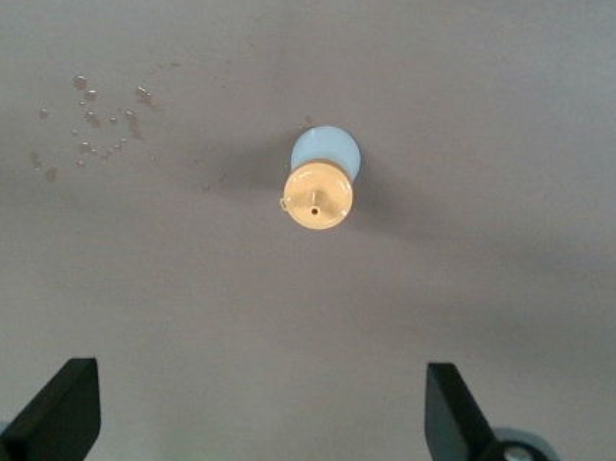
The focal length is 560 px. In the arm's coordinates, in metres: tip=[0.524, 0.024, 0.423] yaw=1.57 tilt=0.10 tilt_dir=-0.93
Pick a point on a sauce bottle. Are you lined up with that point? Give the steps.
Sauce bottle: pixel (320, 182)
Spot straight below the gripper: (314, 187)
Error right in the picture ≈ 0.005 m
Error up in the picture ≈ 0.005 m
Picture right, in the arm's axes = (cos(yaw), sin(yaw)) = (cos(1.57), sin(1.57)) = (0.001, 1.000)
Picture up, in the arm's axes = (-sin(yaw), cos(yaw)) = (-1.000, 0.001)
Move = error right · picture right + error up · picture up = 0.005 · (0.001, 1.000) + 0.005 · (-1.000, 0.001) = (-0.005, 0.005) m
Goal = tip + move = (0.524, 0.024) + (-0.005, 0.005) = (0.519, 0.029) m
Length of the move = √((-0.005)² + 0.005²) = 0.007 m
Lined up (within 0.02 m)? 0.007 < 0.02, so yes
